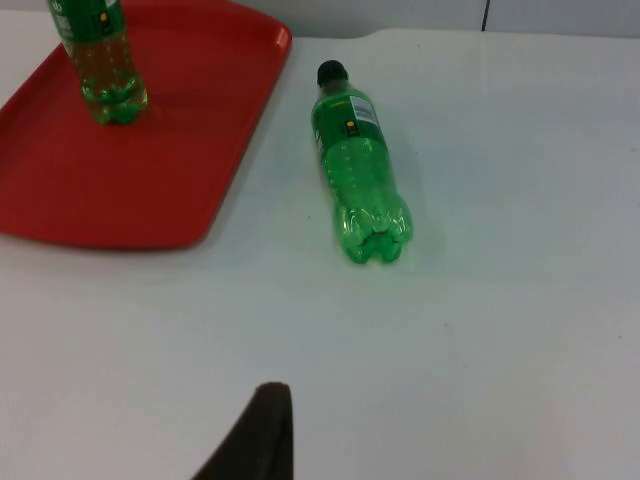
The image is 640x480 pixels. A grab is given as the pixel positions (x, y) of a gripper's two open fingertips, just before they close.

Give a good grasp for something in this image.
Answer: [[306, 153], [390, 140]]

